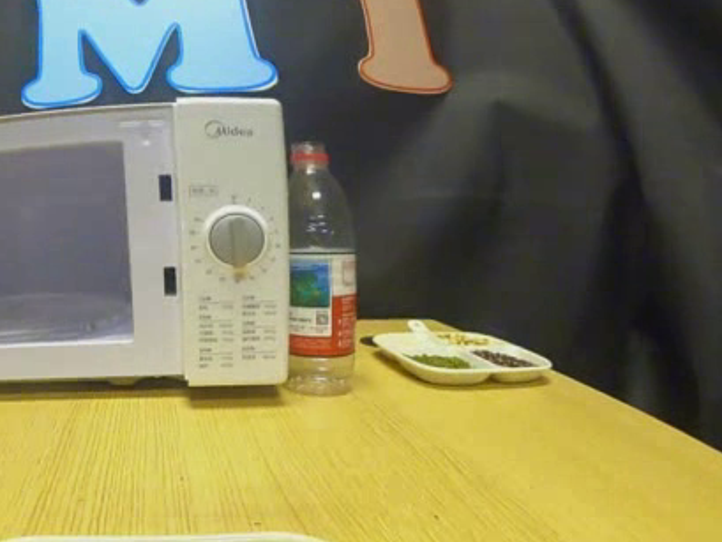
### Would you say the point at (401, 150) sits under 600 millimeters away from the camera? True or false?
False

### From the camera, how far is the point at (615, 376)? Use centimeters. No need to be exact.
85 centimeters

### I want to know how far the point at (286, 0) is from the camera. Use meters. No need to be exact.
0.76 meters

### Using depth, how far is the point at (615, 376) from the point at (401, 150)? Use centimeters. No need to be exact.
49 centimeters

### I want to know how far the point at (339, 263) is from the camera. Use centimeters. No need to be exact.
45 centimeters

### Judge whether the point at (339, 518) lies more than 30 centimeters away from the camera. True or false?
False

